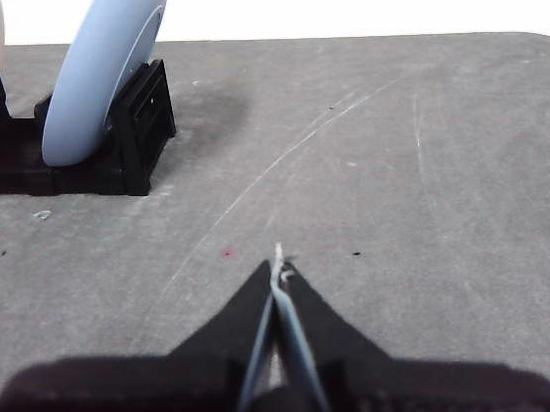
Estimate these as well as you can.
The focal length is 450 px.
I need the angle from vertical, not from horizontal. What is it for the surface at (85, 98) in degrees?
24°
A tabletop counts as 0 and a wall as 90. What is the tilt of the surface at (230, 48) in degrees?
0°
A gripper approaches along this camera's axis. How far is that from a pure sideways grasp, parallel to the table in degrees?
36°
